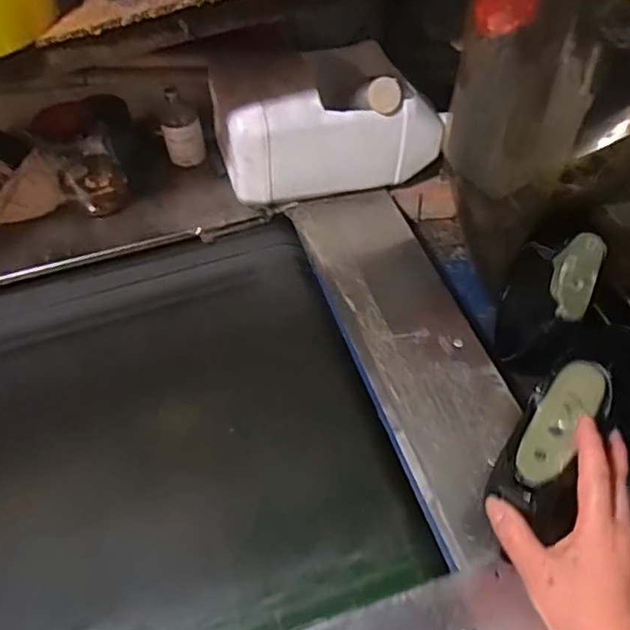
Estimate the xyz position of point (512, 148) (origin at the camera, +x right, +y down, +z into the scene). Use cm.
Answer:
(22.2, -18.4, 65.0)

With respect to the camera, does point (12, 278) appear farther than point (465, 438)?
Yes

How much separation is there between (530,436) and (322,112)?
44.8cm

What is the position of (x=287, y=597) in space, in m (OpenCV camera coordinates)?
(-0.023, 0.240, 0.467)

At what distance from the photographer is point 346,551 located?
488mm

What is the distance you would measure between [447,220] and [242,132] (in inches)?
12.11

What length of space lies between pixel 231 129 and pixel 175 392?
1.001 feet

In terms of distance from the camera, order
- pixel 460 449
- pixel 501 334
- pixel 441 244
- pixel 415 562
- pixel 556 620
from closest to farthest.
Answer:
pixel 556 620 → pixel 415 562 → pixel 460 449 → pixel 501 334 → pixel 441 244

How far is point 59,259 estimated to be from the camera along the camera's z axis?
2.316ft

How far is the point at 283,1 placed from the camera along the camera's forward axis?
1.728 ft

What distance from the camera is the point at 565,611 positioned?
34.7 centimetres

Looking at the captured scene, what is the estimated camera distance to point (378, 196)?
77.3 centimetres

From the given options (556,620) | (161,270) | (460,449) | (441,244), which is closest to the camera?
(556,620)

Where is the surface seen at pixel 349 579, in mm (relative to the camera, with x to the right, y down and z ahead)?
(30, 227, 470)

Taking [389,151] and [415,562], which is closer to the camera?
[415,562]

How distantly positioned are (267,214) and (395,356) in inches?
10.55

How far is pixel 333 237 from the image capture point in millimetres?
721

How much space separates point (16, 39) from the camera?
0.50 m

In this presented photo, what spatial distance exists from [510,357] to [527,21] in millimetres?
329

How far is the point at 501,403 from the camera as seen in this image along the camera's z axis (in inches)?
21.79

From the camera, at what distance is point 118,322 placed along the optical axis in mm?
683

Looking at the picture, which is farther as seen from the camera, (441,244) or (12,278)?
(441,244)

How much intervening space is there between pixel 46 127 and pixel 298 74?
0.990ft
